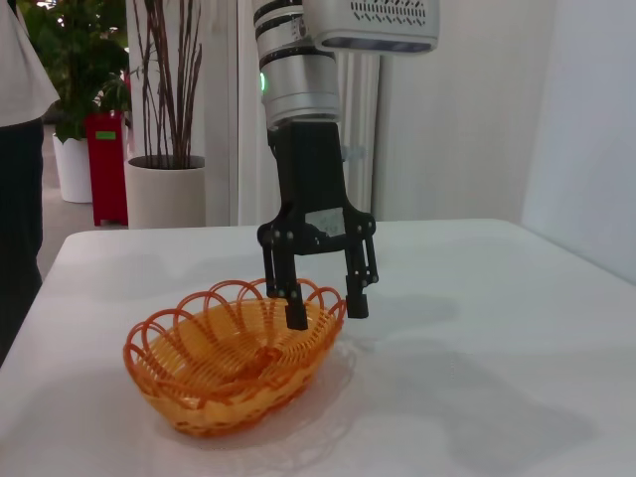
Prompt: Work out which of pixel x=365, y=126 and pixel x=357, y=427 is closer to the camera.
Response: Pixel x=357, y=427.

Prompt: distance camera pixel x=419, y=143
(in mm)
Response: 1357 mm.

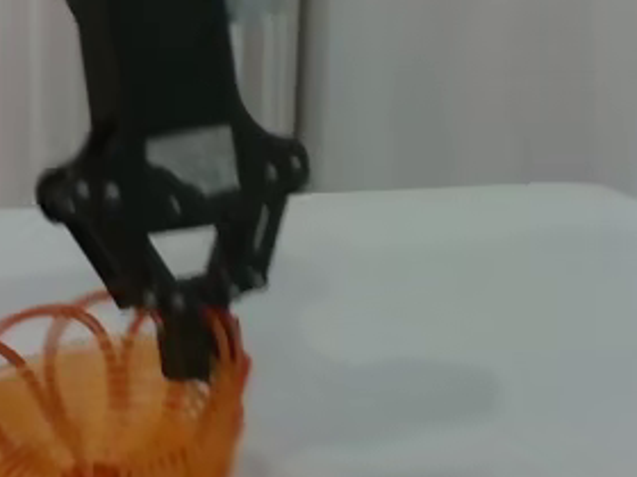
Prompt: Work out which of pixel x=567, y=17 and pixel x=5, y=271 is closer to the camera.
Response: Pixel x=5, y=271.

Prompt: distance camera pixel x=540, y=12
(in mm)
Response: 1078 mm.

